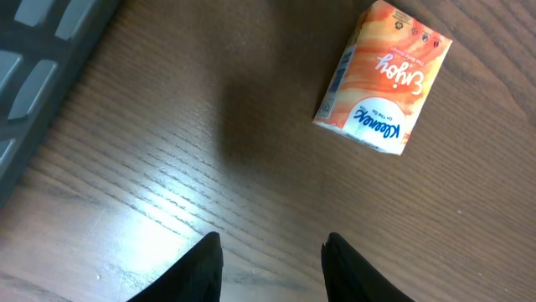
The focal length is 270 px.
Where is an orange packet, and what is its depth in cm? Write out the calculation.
Position in the image: (395, 51)
Opposite edges: (356, 140), (410, 18)
Size in pixels = √((410 - 356)² + (140 - 18)²) = 133 px
True size ≈ 7.5 cm
Distance = focal length · true size / size in pixels = 270 · 7.5 / 133 = 15.2 cm
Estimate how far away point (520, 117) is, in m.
0.203
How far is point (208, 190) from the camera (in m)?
0.176
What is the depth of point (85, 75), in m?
0.156
